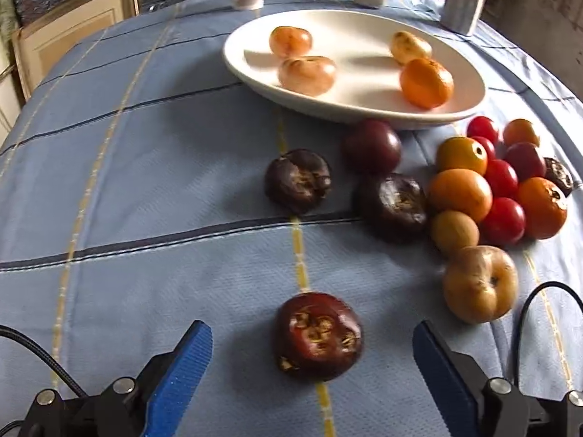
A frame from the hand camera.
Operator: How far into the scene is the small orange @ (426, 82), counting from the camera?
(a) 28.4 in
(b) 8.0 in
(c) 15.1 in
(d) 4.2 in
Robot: (b) 8.0 in
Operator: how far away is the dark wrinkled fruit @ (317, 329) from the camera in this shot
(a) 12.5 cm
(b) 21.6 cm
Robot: (a) 12.5 cm
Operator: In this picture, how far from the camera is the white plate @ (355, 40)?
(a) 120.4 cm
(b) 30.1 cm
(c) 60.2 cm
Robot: (b) 30.1 cm
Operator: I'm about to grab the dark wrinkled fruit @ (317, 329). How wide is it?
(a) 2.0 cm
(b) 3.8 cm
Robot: (b) 3.8 cm
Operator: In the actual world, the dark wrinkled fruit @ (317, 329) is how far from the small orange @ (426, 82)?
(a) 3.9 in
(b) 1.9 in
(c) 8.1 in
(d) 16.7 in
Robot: (c) 8.1 in
